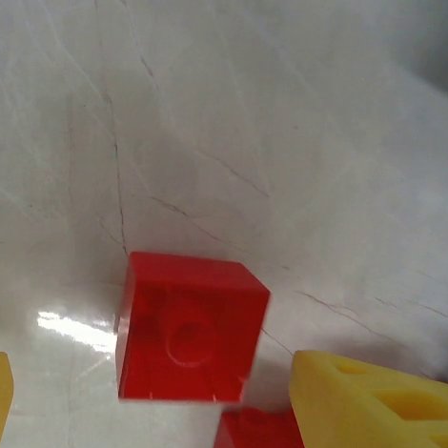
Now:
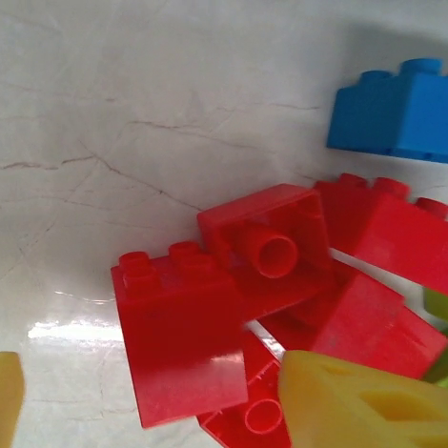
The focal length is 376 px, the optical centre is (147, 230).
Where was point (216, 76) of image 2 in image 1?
[386, 271]
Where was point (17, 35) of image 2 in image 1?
[228, 189]
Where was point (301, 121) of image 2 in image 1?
[441, 327]
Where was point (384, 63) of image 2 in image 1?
out of view
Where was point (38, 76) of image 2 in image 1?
[231, 230]
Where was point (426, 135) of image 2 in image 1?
out of view
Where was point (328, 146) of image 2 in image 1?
out of view
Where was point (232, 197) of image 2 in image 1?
hidden
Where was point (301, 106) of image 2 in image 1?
[447, 314]
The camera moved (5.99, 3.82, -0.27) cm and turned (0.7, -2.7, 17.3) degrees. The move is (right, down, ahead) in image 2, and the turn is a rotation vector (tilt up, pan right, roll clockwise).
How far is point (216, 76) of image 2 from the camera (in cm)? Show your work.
In image 1: (386, 271)
Lens distortion: small
With the camera's turn undone = (386, 271) rotated by (-0.7, 2.7, -17.3) degrees = (414, 199)
Parallax in x = 414 - 216 = 198 px
Pixels from centre = 414 - 147 = 267 px
Depth = (focal length · move right - pixels from centre · move ahead) / parallax = (376 · 5.99 - 267 · (-0.27)) / 198 = (2252.24 - (-72.09)) / 198 = 2324.33 / 198 = 11.7 cm
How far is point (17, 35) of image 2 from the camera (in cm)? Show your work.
In image 1: (228, 189)
Lens distortion: small
With the camera's turn undone = (228, 189) rotated by (-0.7, 2.7, -17.3) degrees = (231, 168)
Parallax in x = 231 - 17 = 214 px
Pixels from centre = 231 - 147 = 84 px
Depth = (focal length · move right - pixels from centre · move ahead) / parallax = (376 · 5.99 - 84 · (-0.27)) / 214 = (2252.24 - (-22.68)) / 214 = 2274.92 / 214 = 10.6 cm
